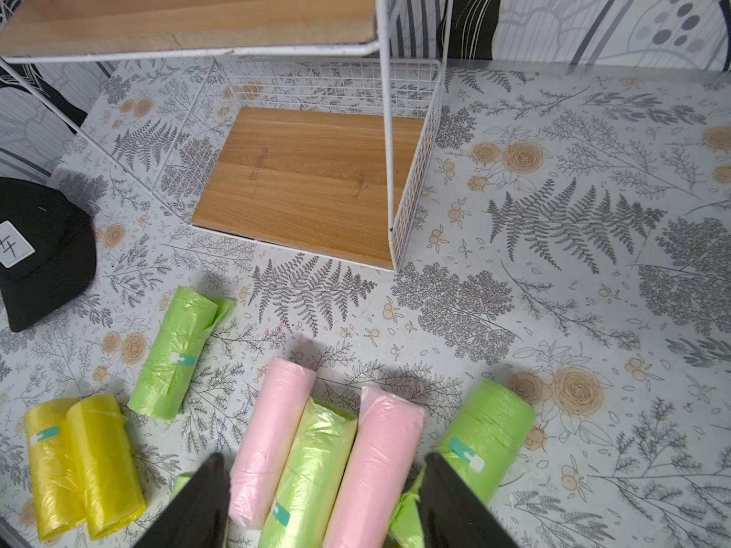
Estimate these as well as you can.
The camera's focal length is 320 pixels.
(1) What is the lateral distance, with direction, from the gripper tips to the light green roll at pixel (483, 441)?
A: right by 0.126 metres
B: left by 0.126 metres
Solution: A
(2) In a straight line, how far is the pink plastic roll at pixel (285, 391) from the fingertips?
A: 0.146 metres
B: 0.225 metres
Solution: B
